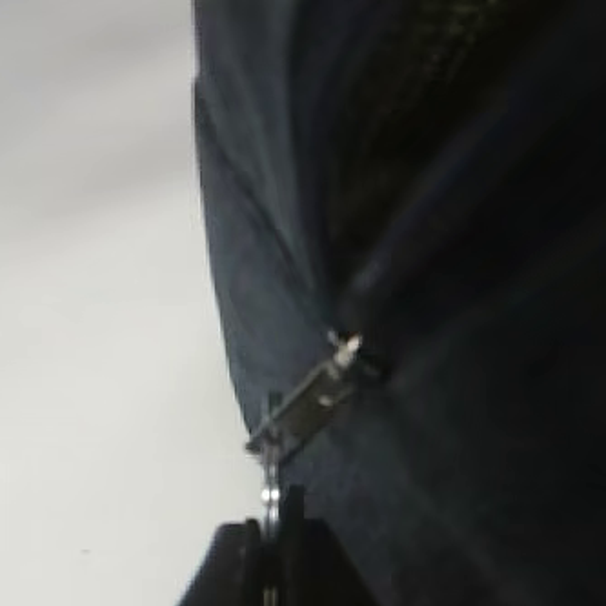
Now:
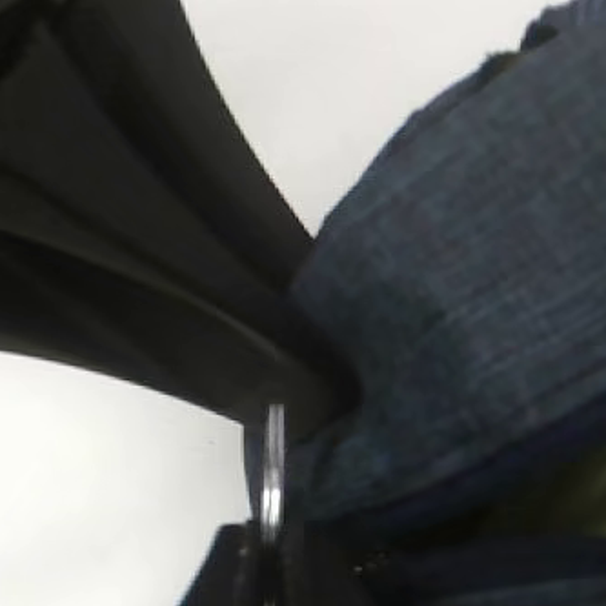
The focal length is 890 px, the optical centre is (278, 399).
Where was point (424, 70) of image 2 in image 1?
out of view
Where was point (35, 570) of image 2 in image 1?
out of view
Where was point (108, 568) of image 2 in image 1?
out of view
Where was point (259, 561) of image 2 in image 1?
on the gripper
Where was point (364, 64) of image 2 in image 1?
out of view
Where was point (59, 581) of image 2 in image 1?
out of view
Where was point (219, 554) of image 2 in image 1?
on the gripper
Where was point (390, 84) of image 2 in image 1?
out of view
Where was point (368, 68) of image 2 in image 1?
out of view
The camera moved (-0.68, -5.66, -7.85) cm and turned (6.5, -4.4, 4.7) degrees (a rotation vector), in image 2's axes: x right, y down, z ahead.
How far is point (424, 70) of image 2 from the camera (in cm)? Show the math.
In image 1: out of view, so can't triangulate
Depth: about 43.1 cm
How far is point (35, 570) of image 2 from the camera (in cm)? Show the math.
In image 1: out of view, so can't triangulate
Depth: about 29.9 cm
